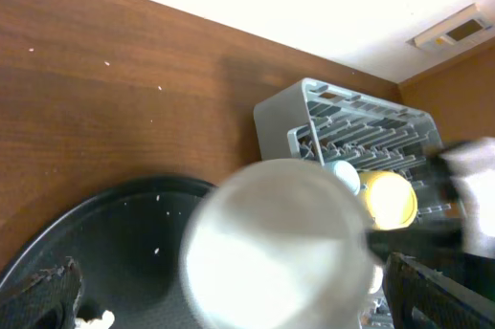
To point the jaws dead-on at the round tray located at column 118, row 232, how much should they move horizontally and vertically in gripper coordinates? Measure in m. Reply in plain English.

Aligning the claw with the round tray located at column 118, row 232 in gripper coordinates takes 0.124 metres to the left and 0.141 metres down.

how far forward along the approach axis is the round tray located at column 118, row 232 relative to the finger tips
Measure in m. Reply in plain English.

The along-axis distance from the fingertips to the round tray located at column 118, row 232 works out to 0.192 metres.

